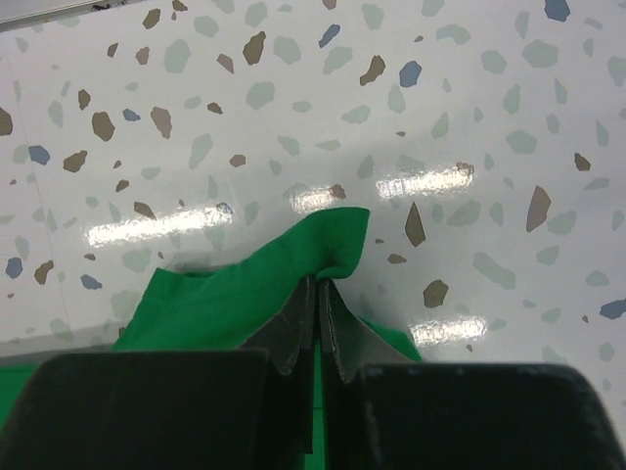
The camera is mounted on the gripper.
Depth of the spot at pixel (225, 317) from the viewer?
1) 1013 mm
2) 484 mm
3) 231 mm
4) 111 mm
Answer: 3
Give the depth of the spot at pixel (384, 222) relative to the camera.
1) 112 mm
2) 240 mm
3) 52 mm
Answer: 2
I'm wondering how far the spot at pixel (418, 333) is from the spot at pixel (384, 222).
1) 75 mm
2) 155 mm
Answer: 1
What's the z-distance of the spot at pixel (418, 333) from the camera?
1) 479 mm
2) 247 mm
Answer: 2
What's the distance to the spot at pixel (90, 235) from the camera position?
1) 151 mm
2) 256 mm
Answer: 2
